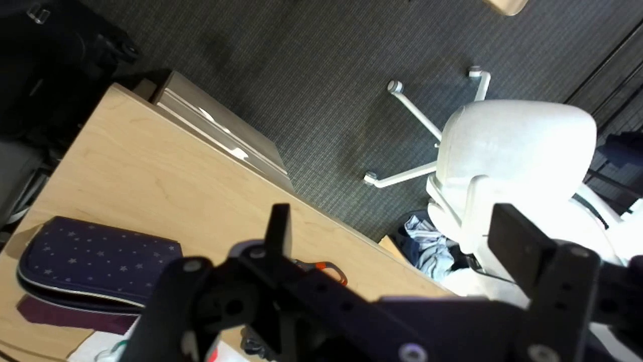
depth from camera for the spot at 105,128
A. 69.5 cm B. 48.7 cm C. 141.2 cm D. 99.0 cm

B.

What's the camera depth reading for the spot at 233,213?
A. 27.3 cm B. 5.8 cm C. 59.1 cm D. 12.6 cm

C.

what is distance of the spot at 452,23 to the camera
A. 68.7 cm B. 140.1 cm

B.

For this photo, is the spot at 259,183 or the spot at 460,136 closer to the camera?
A. the spot at 259,183 B. the spot at 460,136

A.

Is it more than 150 cm from the camera to the spot at 590,223?
A. Yes B. No

B.

What's the spatial distance between the spot at 590,223 and the spot at 233,213?
A. 66.2 cm B. 39.6 cm C. 110.9 cm D. 23.6 cm

C.

